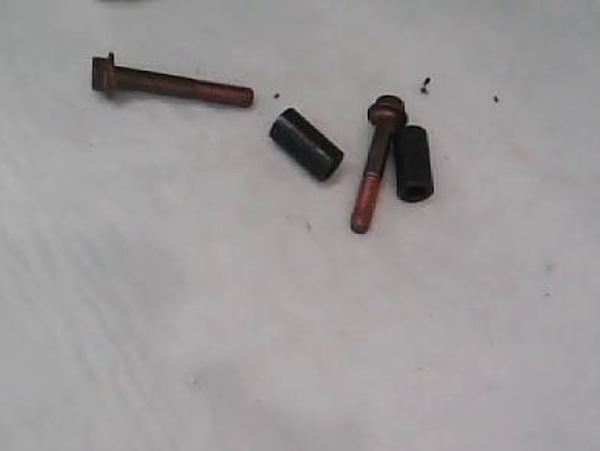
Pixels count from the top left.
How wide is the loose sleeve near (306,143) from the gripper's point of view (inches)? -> roughly 0.7 in
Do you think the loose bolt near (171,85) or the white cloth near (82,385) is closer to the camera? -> the white cloth
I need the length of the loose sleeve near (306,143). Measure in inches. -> Maybe 1.5 in.
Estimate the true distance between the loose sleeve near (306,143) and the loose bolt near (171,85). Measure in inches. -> 2.8 in
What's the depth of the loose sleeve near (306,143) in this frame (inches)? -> The depth is 14.3 in.
